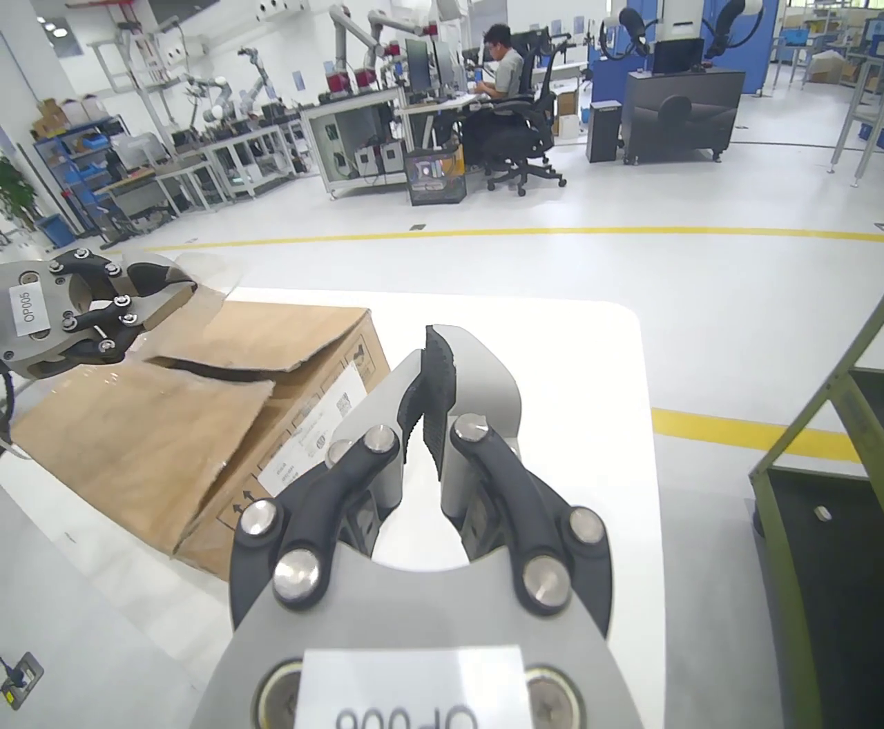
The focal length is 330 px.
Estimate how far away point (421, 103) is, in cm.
278.6
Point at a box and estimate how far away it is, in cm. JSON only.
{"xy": [170, 439], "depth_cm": 23.9}
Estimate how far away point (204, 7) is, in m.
4.53
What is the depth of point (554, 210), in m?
2.33
